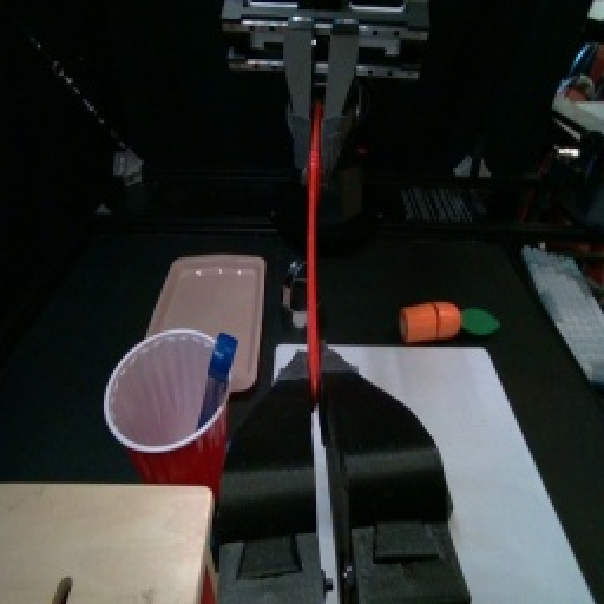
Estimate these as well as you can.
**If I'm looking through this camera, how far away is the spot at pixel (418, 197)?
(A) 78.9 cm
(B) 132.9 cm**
A

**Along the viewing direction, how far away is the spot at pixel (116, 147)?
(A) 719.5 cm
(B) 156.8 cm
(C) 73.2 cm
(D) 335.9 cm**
C

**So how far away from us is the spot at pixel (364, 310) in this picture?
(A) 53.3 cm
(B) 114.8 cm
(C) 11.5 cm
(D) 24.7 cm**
A

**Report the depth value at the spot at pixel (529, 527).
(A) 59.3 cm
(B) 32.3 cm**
B

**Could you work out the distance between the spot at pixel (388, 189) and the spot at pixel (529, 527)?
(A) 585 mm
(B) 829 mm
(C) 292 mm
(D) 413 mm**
A

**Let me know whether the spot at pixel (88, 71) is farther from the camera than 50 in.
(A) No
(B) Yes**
A

